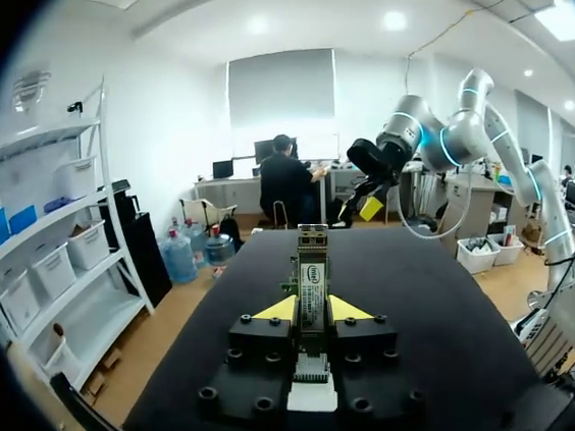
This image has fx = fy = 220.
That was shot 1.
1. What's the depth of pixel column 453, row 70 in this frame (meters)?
1.95 m or so.
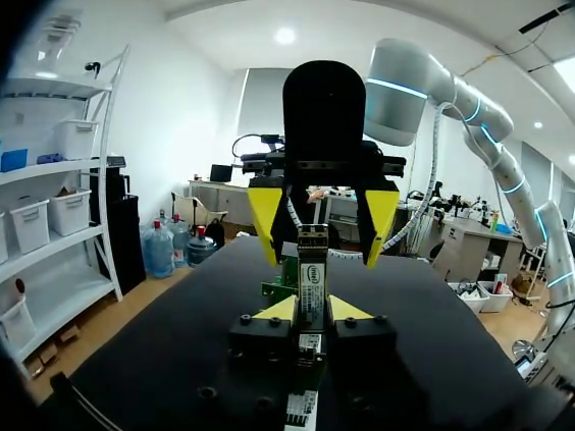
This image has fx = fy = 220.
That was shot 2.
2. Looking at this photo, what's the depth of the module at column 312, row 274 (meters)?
Roughly 0.11 m.
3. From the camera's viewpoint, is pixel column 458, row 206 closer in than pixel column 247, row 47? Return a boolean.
true
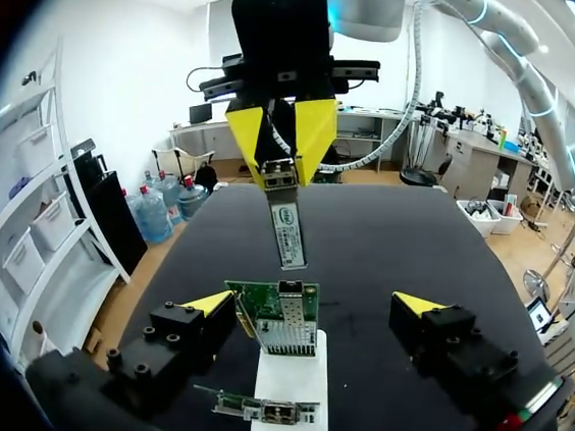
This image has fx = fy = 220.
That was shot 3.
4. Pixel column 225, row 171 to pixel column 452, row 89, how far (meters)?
It's about 3.33 m.
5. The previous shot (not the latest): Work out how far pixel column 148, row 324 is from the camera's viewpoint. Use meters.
0.27 m from the camera.
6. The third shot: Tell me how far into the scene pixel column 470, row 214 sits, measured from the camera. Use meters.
It's roughly 1.30 m from the lens.
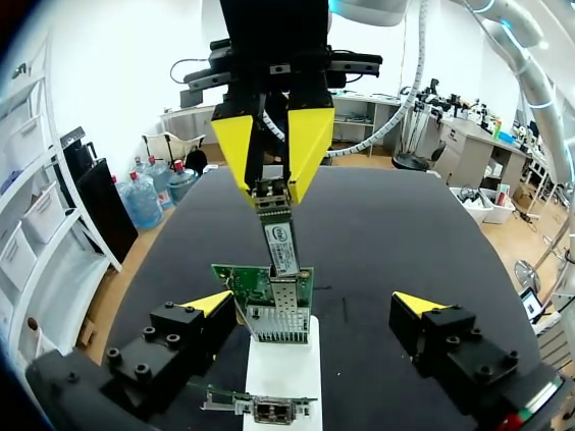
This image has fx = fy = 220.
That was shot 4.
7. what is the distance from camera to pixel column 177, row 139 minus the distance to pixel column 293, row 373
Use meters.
Estimated 1.50 m.
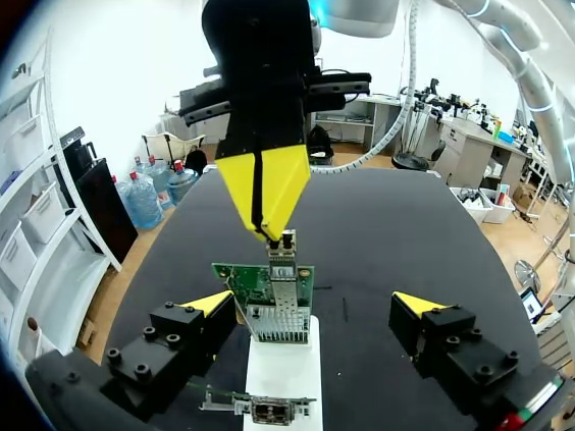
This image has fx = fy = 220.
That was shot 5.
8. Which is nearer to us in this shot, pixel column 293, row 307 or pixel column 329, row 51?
Pixel column 293, row 307 is closer to the camera.
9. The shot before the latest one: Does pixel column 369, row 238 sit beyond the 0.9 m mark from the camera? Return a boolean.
false
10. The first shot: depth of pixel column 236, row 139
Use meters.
About 3.16 m from the camera.
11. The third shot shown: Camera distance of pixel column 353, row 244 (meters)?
I'd estimate 0.38 m.
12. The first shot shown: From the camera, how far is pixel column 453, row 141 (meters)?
It's roughly 0.34 m from the lens.
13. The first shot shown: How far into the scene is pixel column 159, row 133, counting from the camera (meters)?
Approximately 2.04 m.
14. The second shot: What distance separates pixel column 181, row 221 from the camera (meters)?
I'd say 1.98 m.
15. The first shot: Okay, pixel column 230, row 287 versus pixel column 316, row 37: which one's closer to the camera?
Pixel column 230, row 287 is closer to the camera.
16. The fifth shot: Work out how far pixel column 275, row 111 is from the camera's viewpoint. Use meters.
Roughly 0.11 m from the viewpoint.
